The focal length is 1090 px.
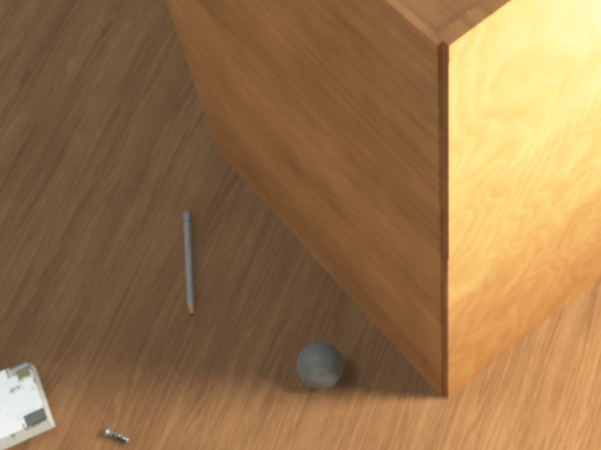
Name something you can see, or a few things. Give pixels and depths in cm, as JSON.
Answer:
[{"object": "pen", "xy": [189, 261], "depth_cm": 108.8}, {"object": "ball", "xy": [319, 365], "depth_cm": 98.7}]

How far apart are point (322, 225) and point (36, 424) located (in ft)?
1.074

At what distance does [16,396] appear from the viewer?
3.349 ft

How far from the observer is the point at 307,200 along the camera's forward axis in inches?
37.81

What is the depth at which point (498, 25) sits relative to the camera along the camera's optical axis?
0.551 meters

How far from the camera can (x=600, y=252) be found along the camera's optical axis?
3.220 ft

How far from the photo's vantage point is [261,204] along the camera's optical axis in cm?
111.8

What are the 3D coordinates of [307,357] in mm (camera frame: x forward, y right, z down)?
(993, 6, 120)

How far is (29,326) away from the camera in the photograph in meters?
1.084

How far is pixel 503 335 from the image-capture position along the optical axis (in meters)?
0.972

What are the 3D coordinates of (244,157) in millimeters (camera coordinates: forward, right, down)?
(1066, -55, -66)

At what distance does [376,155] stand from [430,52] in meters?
0.179

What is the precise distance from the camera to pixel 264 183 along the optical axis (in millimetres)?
1065
